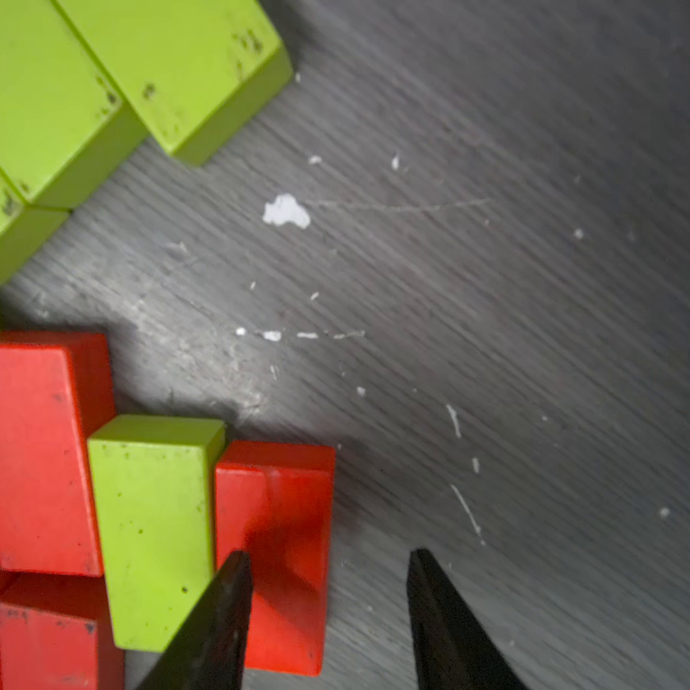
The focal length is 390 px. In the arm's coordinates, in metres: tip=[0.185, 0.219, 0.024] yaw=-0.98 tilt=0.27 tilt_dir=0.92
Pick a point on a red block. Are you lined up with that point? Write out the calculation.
Red block: pixel (282, 507)
Going straight down, the gripper lands at: (344, 532)
Gap right in the picture ≈ -0.014 m
Gap up in the picture ≈ 0.015 m
Picture right, in the arm's axes = (cos(yaw), sin(yaw)) = (cos(-0.98), sin(-0.98)) = (0.557, -0.830)
Picture up, in the arm's axes = (-sin(yaw), cos(yaw)) = (0.830, 0.557)
Move = gap right * picture right + gap up * picture up = -0.014 * (0.557, -0.830) + 0.015 * (0.830, 0.557) = (0.005, 0.020) m
Target = tip + move = (0.185, 0.219) + (0.005, 0.020) = (0.190, 0.239) m
Length of the move = sqrt(0.005^2 + 0.020^2) = 0.021 m
Lined up (within 0.02 m)? 0.021 >= 0.02, so no
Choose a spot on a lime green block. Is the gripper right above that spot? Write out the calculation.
Lime green block: pixel (156, 525)
Going straight down, the gripper lands at: (344, 532)
Gap right in the picture ≈ -0.046 m
Gap up in the picture ≈ 0.009 m
Picture right, in the arm's axes = (cos(yaw), sin(yaw)) = (cos(-0.98), sin(-0.98)) = (0.557, -0.830)
Picture up, in the arm's axes = (-sin(yaw), cos(yaw)) = (0.830, 0.557)
Move = gap right * picture right + gap up * picture up = -0.046 * (0.557, -0.830) + 0.009 * (0.830, 0.557) = (-0.018, 0.043) m
Target = tip + move = (0.185, 0.219) + (-0.018, 0.043) = (0.167, 0.262) m
Length of the move = sqrt((-0.018)^2 + 0.043^2) = 0.047 m
Lined up (within 0.02 m)? 0.047 >= 0.02, so no
